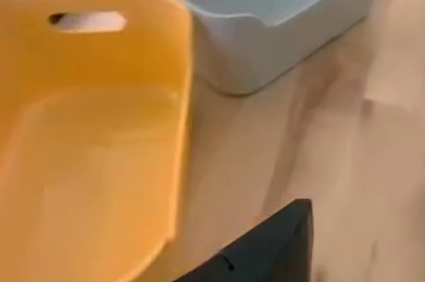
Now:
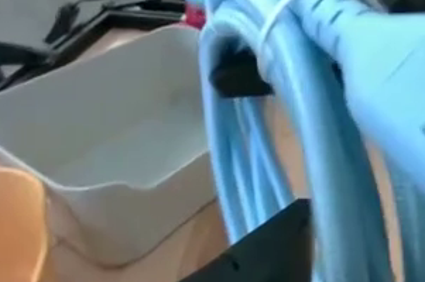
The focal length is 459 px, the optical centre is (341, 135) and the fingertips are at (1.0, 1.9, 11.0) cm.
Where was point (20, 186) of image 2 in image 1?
[167, 10]
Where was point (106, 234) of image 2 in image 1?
[235, 63]
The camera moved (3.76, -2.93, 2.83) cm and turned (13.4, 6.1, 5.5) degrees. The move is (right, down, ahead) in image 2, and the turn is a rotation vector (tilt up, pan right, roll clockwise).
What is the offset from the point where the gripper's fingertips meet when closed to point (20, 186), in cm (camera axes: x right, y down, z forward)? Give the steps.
Match in image 1: (167, 10)
Lens distortion: small
Without the rotation = (167, 10) rotated by (-13.4, -6.1, -5.5) degrees = (109, 137)
Disparity in x = 109 − 20 = 89 px
Pixels from centre = 109 − 341 = -232 px
Depth = (focal length × move right − pixels from centre × move ahead) ÷ disparity = (459 × 3.76 − (-232) × 2.83) ÷ 89 = (1725.84 − (-656.56)) ÷ 89 = 2382.4 ÷ 89 = 26.8 cm
Right of the camera ≈ -19.0 cm
Down from the camera ≈ 3.1 cm
From the fingertips = (right, down, depth) − fingertips = (-19.0, 3.1, 26.8) − (1.0, 1.9, 11.0) = (-20.0, 1.2, 15.8) cm
Between the fingers? no
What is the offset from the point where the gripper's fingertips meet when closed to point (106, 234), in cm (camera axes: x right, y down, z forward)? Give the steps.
Match in image 1: (235, 63)
Lens distortion: small
Without the rotation = (235, 63) rotated by (-13.4, -6.1, -5.5) degrees = (181, 184)
Disparity in x = 181 − 106 = 75 px
Pixels from centre = 181 − 341 = -160 px
Depth = (focal length × move right − pixels from centre × move ahead) ÷ disparity = (459 × 3.76 − (-160) × 2.83) ÷ 75 = (1725.84 − (-452.8)) ÷ 75 = 2178.64 ÷ 75 = 29.0 cm
Right of the camera ≈ -14.9 cm
Down from the camera ≈ 6.4 cm
From the fingertips = (right, down, depth) − fingertips = (-14.9, 6.4, 29.0) − (1.0, 1.9, 11.0) = (-15.9, 4.5, 18.0) cm
Between the fingers? no
